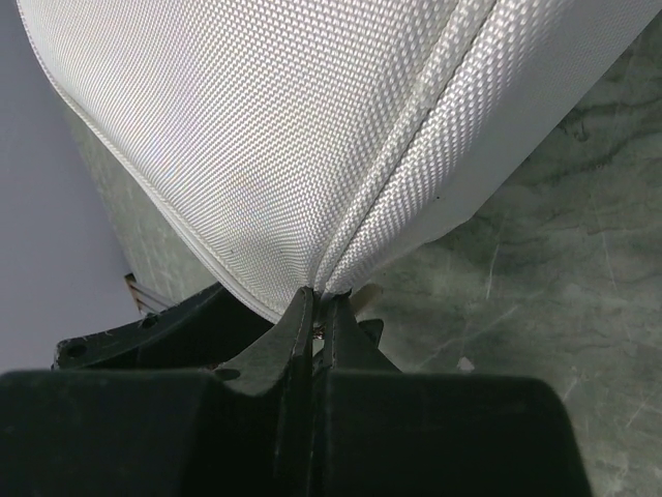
Input: depth from camera for the spot at pixel (452, 171)
Answer in millimeters.
Output: 95
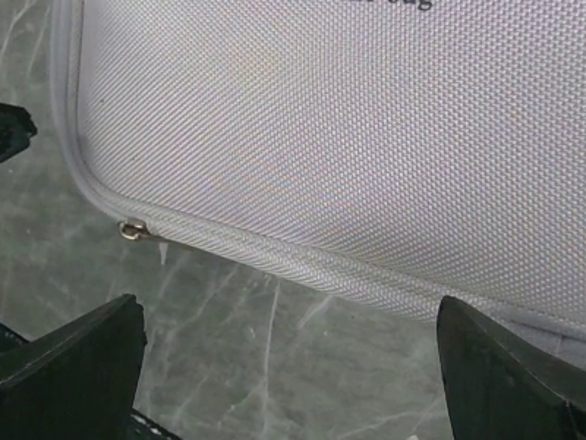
Input: depth from camera for the spot at pixel (163, 280)
Answer in millimeters.
Output: 347
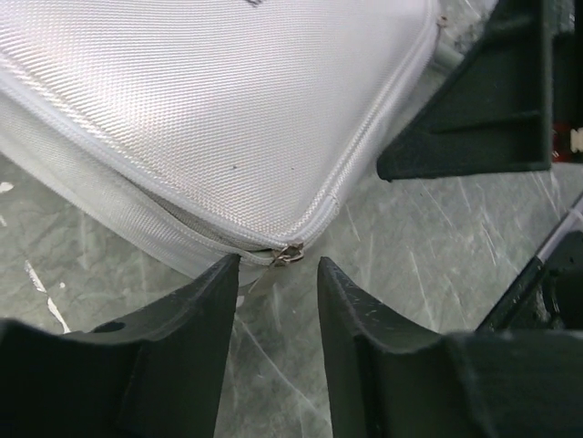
Input: depth from camera for the spot at pixel (555, 99)
Answer in millimeters.
Output: 163
